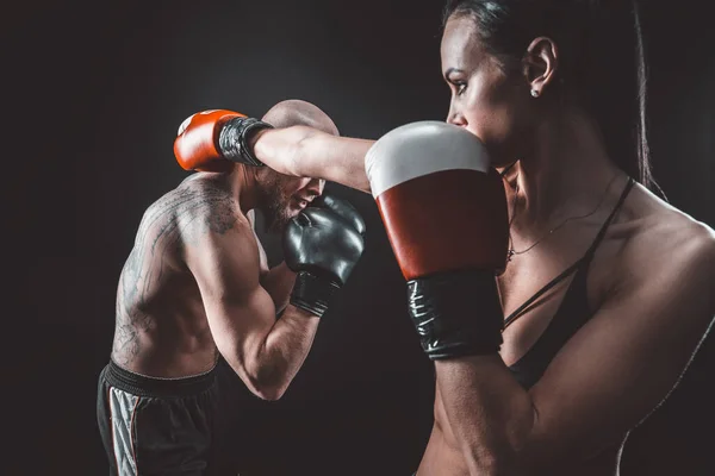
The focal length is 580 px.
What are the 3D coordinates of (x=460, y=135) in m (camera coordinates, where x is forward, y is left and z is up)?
(0.72, -0.13, 0.13)

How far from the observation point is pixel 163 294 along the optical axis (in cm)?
169

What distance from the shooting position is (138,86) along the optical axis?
273 cm

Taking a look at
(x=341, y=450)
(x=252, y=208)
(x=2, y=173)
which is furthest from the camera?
(x=341, y=450)

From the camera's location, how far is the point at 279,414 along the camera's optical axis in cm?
295

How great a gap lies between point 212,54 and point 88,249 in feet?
3.60

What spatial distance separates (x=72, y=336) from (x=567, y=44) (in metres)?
2.58

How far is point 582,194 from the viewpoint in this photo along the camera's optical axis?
0.91 metres

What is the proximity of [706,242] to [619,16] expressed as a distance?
353 mm

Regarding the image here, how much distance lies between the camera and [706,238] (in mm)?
788

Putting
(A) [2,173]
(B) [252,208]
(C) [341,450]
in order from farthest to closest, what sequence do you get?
(C) [341,450] > (A) [2,173] > (B) [252,208]

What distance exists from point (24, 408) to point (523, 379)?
101 inches

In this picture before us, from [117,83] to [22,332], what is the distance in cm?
122

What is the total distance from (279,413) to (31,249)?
55.3 inches

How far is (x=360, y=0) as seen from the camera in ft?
9.56

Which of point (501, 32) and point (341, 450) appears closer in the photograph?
point (501, 32)

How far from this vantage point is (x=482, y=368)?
665 millimetres

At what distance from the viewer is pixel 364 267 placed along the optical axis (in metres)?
3.04

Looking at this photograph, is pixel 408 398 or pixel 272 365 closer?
pixel 272 365

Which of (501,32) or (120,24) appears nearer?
(501,32)

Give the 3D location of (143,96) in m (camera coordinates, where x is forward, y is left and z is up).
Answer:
(2.73, 1.01, 0.67)

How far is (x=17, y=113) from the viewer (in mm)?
2572

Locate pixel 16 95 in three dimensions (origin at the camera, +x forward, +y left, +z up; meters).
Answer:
(2.57, 1.51, 0.63)
